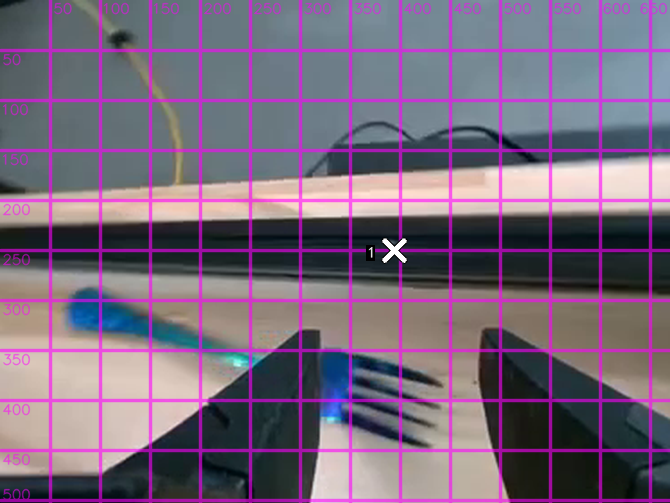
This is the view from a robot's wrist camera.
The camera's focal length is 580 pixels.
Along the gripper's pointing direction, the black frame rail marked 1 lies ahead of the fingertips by 9.0 cm.
